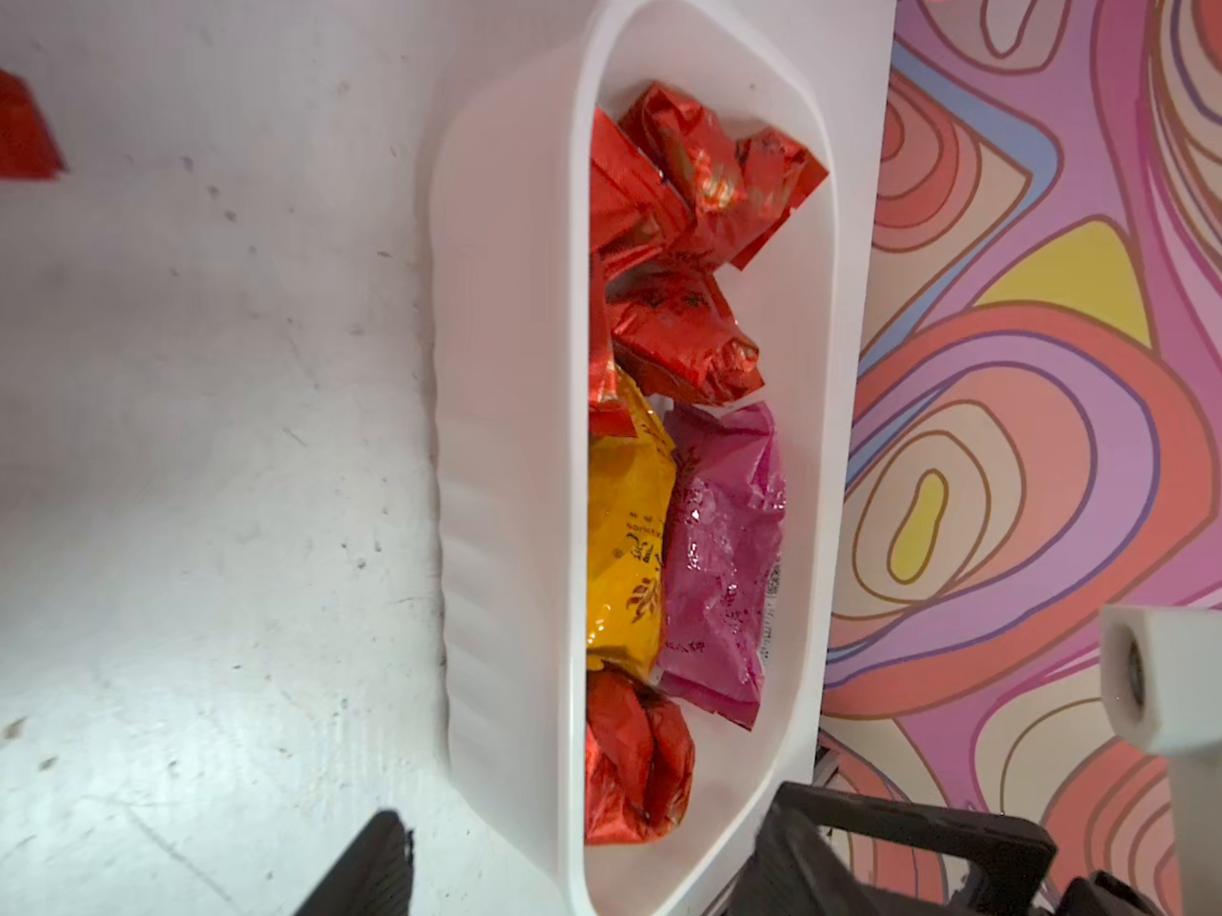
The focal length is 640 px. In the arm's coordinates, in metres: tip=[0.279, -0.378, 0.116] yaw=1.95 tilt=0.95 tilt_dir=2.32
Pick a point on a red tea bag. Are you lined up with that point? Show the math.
Red tea bag: at (747, 181)
Going straight down, the gripper lands at: (252, 667)
Gap right in the image ≈ 0.139 m
Gap up in the image ≈ 0.122 m
Image right, in the arm's axes = (cos(yaw), sin(yaw)) = (cos(1.95), sin(1.95)) = (-0.370, 0.929)
Image up, in the arm's axes = (-sin(yaw), cos(yaw)) = (-0.929, -0.370)
Move = gap right · image right + gap up · image up = 0.139 · (-0.370, 0.929) + 0.122 · (-0.929, -0.370) = (-0.165, 0.084) m
New position = tip + move = (0.279, -0.378) + (-0.165, 0.084) = (0.114, -0.294) m
Length of the move = √((-0.165)² + 0.084²) = 0.185 m
Lined up (within 0.02 m)? 0.185 ≥ 0.02, so no
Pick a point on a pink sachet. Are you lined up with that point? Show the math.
Pink sachet: at (722, 550)
Going straight down, the gripper lands at: (252, 667)
Gap right in the image ≈ 0.170 m
Gap up in the image ≈ -0.003 m
Image right, in the arm's axes = (cos(yaw), sin(yaw)) = (cos(1.95), sin(1.95)) = (-0.370, 0.929)
Image up, in the arm's axes = (-sin(yaw), cos(yaw)) = (-0.929, -0.370)
Move = gap right · image right + gap up · image up = 0.170 · (-0.370, 0.929) + (-0.003) · (-0.929, -0.370) = (-0.060, 0.159) m
New position = tip + move = (0.279, -0.378) + (-0.060, 0.159) = (0.219, -0.219) m
Length of the move = √((-0.060)² + 0.159²) = 0.170 m
Lined up (within 0.02 m)? 0.170 ≥ 0.02, so no
